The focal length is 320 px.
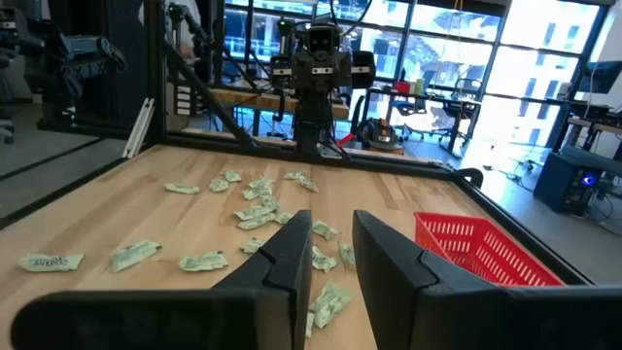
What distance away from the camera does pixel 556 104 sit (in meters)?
3.954

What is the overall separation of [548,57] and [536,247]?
16.042ft

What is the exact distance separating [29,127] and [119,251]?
13.176 feet

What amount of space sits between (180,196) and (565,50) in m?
5.304

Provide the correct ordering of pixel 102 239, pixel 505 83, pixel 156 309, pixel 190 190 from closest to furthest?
1. pixel 156 309
2. pixel 102 239
3. pixel 190 190
4. pixel 505 83

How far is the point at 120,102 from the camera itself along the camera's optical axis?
8.813 feet

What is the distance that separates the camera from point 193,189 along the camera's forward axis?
54.8cm

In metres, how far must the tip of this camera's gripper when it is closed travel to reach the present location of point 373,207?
0.480

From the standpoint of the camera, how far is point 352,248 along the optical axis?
0.436 metres

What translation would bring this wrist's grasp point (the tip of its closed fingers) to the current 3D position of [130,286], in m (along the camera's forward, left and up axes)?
(0.210, 0.191, -0.096)

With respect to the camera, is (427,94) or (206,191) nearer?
(206,191)

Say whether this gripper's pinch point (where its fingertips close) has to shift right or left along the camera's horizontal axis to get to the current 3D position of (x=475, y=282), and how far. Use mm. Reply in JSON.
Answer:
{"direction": "right", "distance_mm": 21}

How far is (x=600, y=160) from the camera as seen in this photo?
2984 mm

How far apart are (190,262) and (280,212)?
179 mm

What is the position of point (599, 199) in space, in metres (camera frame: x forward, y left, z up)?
(3.189, -2.960, -0.264)

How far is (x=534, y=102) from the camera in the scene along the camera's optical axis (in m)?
4.174

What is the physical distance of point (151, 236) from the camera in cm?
40.2

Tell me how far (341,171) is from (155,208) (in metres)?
0.413

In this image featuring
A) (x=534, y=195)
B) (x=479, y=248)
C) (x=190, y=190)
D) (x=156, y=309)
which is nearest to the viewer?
(x=156, y=309)

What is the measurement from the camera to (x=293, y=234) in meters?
0.085

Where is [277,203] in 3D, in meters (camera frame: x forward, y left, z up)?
(0.533, 0.052, -0.050)

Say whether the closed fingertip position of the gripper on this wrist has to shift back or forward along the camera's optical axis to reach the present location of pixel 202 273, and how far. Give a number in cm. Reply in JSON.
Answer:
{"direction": "forward", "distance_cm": 24.2}

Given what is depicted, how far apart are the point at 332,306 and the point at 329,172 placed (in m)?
0.421

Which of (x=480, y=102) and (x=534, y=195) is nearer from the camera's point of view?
(x=534, y=195)

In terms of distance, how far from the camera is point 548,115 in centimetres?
424.5

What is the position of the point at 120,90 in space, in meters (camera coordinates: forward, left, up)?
(2.657, 1.596, 0.703)

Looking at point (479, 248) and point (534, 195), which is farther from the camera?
point (534, 195)
